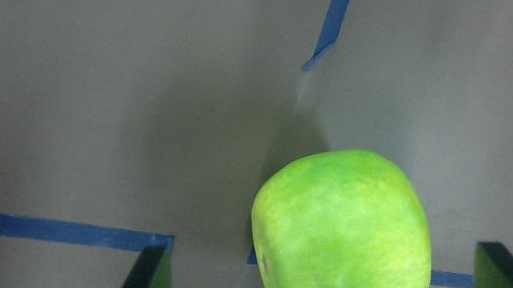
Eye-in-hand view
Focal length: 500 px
In the left-right direction, the lime green apple is displaced from the claw by 1.1 centimeters to the right.
The along-axis distance from the fingertips to the lime green apple works out to 3.9 centimeters.
